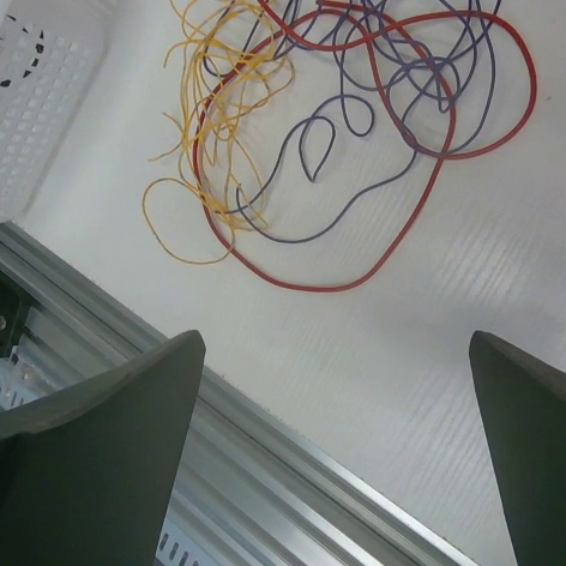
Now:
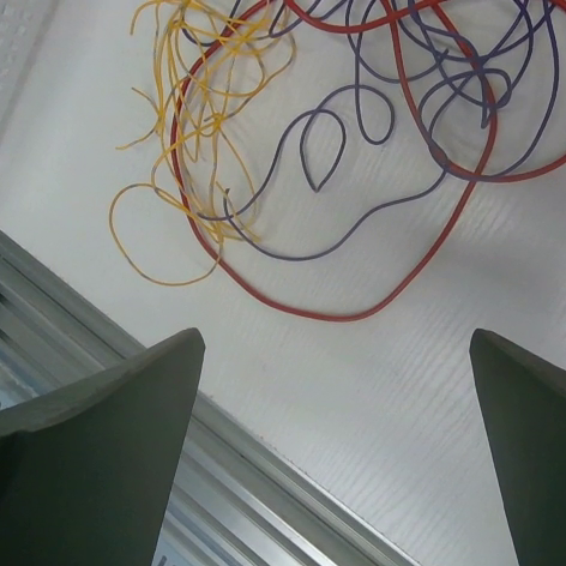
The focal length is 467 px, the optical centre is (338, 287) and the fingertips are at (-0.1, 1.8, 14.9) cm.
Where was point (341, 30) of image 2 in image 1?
[328, 49]
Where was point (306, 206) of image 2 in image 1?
[305, 196]
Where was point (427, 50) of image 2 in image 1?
[397, 64]
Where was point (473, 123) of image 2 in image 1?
[436, 115]
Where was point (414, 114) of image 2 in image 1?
[388, 111]
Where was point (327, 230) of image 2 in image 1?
[323, 214]
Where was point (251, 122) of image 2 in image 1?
[259, 132]
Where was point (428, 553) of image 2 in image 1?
[425, 505]
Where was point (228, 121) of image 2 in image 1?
[240, 131]
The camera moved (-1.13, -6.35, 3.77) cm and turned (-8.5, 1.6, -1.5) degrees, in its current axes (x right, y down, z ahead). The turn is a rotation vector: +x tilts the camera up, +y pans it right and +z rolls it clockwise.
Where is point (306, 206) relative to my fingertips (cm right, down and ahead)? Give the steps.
Match in image 1: (305, 196)
Lens distortion: small
Corrected for the turn = (305, 196) rotated by (8.5, -1.6, 1.5) degrees = (294, 120)
Disparity in y = 120 - 206 = -86 px
Pixels from centre = 120 - 287 = -167 px
Depth = (focal length * move down - pixels from centre * move ahead) / disparity = (467 * (-6.35) - (-167) * 3.77) / (-86) = (-2965.45 - (-629.59)) / (-86) = -2335.86 / (-86) = 27.2 cm
Right of the camera = (x - centre x) * depth / focal length = (306 - 338) * 27.2 / 467 = -1.9 cm
Down from the camera = (y - centre y) * depth / focal length = (206 - 287) * 27.2 / 467 = -4.7 cm
From the fingertips = (right, down, depth) - fingertips = (-1.9, -4.7, 27.2) - (-0.1, 1.8, 14.9) = (-1.8, -6.5, 12.3) cm
Is that point where the fingertips would close? no
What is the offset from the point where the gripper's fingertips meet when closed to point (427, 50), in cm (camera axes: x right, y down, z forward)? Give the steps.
Match in image 1: (397, 64)
Lens distortion: small
Corrected for the turn = (397, 64) rotated by (8.5, -1.6, 1.5) degrees = (396, -26)
Disparity in y = -26 - 50 = -76 px
Pixels from centre = -26 - 287 = -313 px
Depth = (focal length * move down - pixels from centre * move ahead) / disparity = (467 * (-6.35) - (-313) * 3.77) / (-76) = (-2965.45 - (-1180.01)) / (-76) = -1785.44 / (-76) = 23.5 cm
Right of the camera = (x - centre x) * depth / focal length = (427 - 338) * 23.5 / 467 = 4.5 cm
Down from the camera = (y - centre y) * depth / focal length = (50 - 287) * 23.5 / 467 = -11.9 cm
From the fingertips = (right, down, depth) - fingertips = (4.5, -11.9, 23.5) - (-0.1, 1.8, 14.9) = (4.6, -13.7, 8.6) cm
Is that point where the fingertips would close? no
